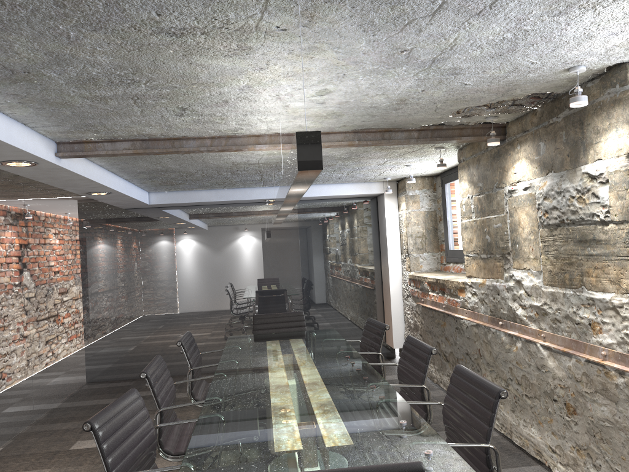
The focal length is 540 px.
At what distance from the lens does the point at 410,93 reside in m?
2.71

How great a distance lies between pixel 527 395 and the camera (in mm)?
3466

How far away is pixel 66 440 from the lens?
432 cm

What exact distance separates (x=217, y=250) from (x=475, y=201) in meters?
3.44

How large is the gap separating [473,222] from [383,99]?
1733 mm

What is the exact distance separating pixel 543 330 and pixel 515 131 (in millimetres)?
1245

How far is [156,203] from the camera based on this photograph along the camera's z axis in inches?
241

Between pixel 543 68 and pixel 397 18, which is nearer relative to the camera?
pixel 397 18

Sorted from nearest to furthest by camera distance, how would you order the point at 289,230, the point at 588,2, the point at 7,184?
the point at 588,2 → the point at 7,184 → the point at 289,230

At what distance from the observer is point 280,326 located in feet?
16.3

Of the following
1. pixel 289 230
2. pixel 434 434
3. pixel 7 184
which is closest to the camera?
pixel 434 434

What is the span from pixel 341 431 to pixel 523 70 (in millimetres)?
1747

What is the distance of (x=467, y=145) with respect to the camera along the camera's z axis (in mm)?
4244

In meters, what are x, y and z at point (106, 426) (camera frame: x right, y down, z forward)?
(-0.77, 0.71, 2.02)

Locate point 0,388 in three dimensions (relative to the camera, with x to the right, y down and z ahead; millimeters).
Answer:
(-2490, 1212, 4326)

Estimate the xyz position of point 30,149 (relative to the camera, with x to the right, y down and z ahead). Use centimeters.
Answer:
(-154, -47, 295)

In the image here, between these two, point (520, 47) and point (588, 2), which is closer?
point (588, 2)

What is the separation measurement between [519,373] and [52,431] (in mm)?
3764

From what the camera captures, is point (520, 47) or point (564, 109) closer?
point (520, 47)

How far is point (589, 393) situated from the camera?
278 centimetres

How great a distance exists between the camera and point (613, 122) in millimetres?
2506

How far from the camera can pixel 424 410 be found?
9.51ft

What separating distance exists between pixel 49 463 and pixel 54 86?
2.85 m
